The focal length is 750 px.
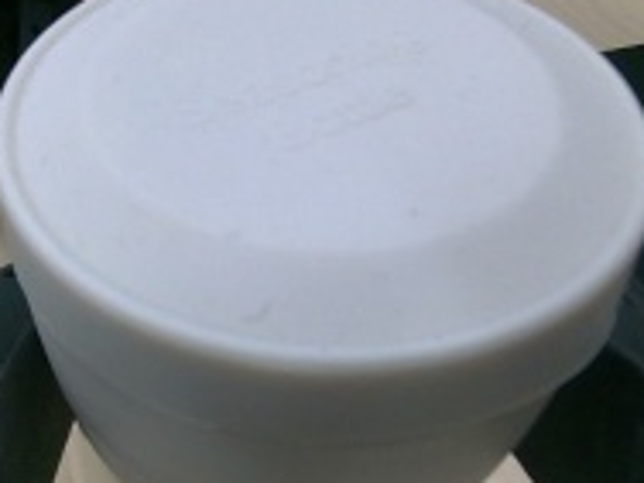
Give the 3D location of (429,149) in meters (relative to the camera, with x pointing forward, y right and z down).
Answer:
(0.065, 0.009, -0.008)

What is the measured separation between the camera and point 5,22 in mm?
223

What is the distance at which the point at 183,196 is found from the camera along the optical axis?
0.194 ft

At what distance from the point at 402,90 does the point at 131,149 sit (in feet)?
0.083

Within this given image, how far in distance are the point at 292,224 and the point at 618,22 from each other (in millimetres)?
351

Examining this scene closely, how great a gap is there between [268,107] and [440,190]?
0.66 inches

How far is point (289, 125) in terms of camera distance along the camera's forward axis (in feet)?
0.215

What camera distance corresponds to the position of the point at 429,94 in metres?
0.070

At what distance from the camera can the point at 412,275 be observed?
2.24 inches

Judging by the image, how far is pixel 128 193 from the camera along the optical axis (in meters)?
0.059

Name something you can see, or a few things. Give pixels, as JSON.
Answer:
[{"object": "jar", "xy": [313, 238]}]

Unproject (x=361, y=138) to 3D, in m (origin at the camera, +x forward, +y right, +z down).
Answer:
(0.065, 0.003, -0.009)

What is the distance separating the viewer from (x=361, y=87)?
0.229 feet

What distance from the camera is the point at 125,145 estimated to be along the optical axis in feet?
0.204
